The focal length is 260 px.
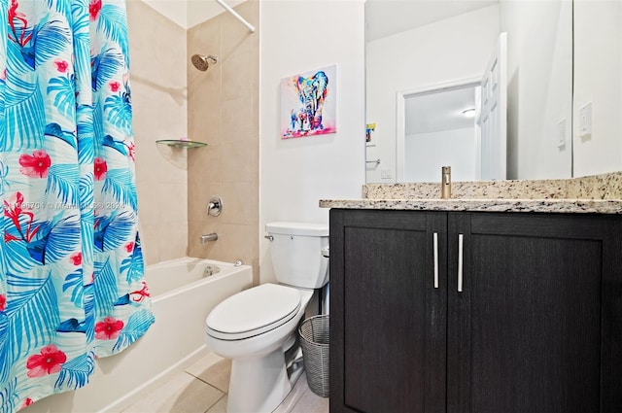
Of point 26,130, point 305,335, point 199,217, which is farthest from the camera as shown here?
point 199,217

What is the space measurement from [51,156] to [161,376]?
1.13 metres

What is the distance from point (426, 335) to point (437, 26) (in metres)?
1.42

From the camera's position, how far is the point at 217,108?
1980 millimetres

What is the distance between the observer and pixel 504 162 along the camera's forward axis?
1187 millimetres

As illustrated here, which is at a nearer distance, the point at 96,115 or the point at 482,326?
the point at 482,326

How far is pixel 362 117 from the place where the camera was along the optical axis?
1.49 m

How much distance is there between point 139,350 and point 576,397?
1596 mm

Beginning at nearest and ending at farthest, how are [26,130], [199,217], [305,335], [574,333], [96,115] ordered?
[574,333]
[26,130]
[96,115]
[305,335]
[199,217]

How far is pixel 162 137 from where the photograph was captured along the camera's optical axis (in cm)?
196

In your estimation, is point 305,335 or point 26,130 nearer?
point 26,130

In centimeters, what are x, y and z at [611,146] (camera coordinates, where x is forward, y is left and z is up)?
(75, -86, 17)

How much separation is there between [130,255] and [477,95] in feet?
5.86

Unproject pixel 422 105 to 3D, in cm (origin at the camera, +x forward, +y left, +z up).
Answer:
(135, -58, 52)

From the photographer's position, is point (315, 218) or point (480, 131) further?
point (315, 218)

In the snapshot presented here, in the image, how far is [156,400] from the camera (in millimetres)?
1215

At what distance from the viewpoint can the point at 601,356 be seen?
607 mm

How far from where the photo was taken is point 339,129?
156 cm

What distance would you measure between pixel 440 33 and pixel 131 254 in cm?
183

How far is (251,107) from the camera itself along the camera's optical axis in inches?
72.2

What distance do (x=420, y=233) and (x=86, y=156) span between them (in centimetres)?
126

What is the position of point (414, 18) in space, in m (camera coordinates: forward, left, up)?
(1.36, -0.54, 0.98)

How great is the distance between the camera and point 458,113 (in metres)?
1.27
